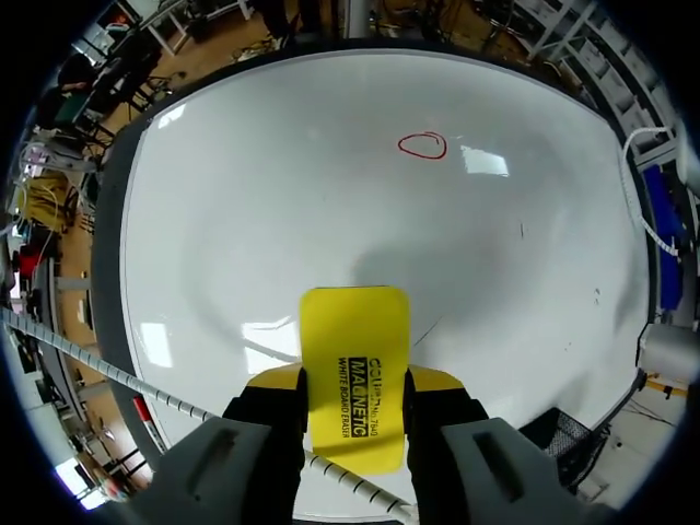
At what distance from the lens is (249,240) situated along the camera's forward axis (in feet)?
0.568

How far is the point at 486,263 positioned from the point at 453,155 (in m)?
0.097

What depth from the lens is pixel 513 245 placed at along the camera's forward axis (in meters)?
0.167

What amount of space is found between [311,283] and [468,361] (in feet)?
0.470

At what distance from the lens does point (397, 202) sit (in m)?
0.171

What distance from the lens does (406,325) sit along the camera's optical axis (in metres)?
0.094

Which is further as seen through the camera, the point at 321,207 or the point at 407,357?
the point at 321,207

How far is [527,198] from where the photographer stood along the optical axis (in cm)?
16.8

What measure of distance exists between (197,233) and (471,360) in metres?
0.267

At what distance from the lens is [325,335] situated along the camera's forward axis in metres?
0.092

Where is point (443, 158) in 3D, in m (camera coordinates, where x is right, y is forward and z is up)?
(0.076, 0.172, 0.094)

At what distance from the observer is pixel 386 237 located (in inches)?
6.71

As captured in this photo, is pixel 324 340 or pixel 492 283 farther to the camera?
pixel 492 283

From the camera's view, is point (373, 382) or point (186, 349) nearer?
point (373, 382)

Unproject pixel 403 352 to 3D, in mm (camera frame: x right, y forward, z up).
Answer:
(20, 92, -36)

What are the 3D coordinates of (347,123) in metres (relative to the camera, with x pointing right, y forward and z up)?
(-0.007, 0.176, 0.129)

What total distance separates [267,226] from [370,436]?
0.529ft

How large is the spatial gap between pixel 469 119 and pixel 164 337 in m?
0.382

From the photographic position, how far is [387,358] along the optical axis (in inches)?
3.61

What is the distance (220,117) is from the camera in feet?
0.596

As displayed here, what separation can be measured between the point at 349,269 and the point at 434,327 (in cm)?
7.9
